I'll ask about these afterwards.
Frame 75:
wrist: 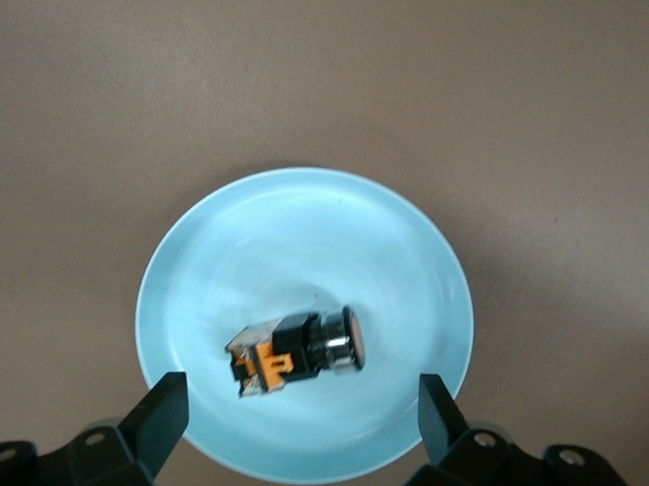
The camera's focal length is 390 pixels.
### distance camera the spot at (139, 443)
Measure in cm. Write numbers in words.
Eleven centimetres

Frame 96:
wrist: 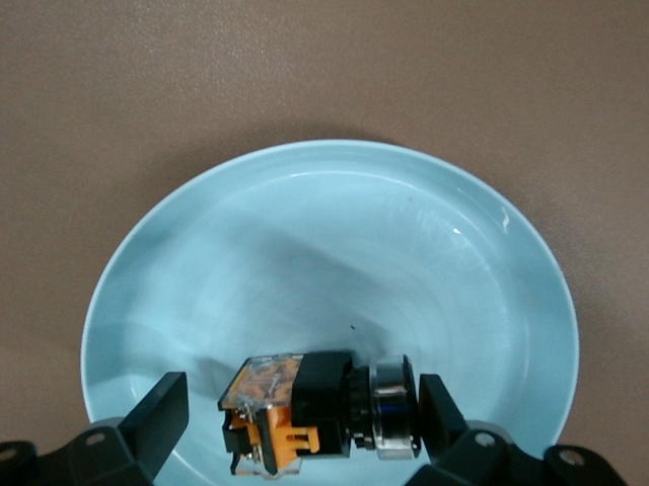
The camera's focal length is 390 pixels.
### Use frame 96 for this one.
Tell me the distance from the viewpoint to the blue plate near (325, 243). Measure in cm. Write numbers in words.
Fifteen centimetres

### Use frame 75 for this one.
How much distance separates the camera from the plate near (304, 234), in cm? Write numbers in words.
Twenty-two centimetres

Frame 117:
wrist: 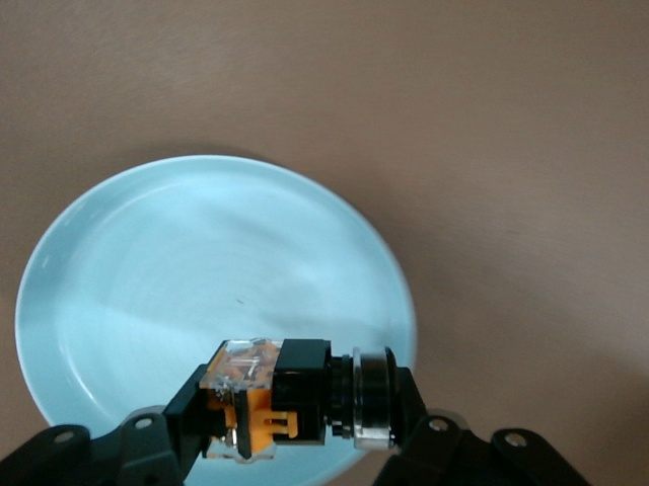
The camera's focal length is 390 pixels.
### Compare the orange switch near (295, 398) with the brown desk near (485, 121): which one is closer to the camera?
The orange switch

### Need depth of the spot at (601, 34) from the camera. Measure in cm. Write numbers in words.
Eighteen centimetres

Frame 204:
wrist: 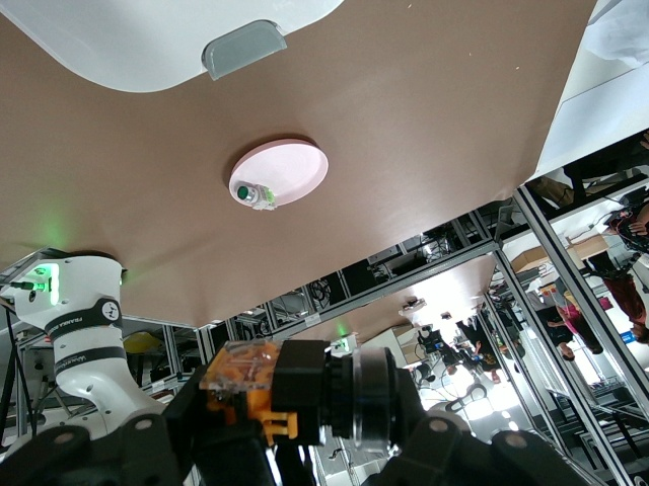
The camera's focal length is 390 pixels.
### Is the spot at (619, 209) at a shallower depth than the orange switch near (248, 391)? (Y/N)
N

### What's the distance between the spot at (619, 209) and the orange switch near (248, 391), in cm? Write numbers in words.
Two hundred twenty-eight centimetres

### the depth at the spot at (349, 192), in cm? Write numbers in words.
Eighty-six centimetres

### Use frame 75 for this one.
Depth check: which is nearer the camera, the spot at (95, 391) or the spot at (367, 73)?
The spot at (367, 73)

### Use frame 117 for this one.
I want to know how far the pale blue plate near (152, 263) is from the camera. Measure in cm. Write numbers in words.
Nineteen centimetres

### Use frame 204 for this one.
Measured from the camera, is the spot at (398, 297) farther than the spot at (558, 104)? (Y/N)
Y

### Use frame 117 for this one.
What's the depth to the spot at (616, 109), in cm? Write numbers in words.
Nineteen centimetres

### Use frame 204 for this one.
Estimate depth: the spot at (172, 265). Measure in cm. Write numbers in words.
Ninety centimetres

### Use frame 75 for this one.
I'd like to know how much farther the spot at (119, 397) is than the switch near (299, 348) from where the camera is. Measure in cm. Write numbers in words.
Five centimetres

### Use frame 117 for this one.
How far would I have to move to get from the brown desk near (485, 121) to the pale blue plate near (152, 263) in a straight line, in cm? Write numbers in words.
Seventeen centimetres

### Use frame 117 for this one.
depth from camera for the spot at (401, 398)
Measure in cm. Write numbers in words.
Thirteen centimetres

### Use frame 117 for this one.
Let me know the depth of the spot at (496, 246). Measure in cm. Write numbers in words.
Twenty-one centimetres

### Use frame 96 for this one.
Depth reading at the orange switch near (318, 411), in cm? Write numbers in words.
Thirteen centimetres

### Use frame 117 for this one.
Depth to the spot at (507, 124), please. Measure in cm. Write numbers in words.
Nineteen centimetres

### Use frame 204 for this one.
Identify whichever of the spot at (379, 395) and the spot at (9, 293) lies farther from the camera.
The spot at (9, 293)

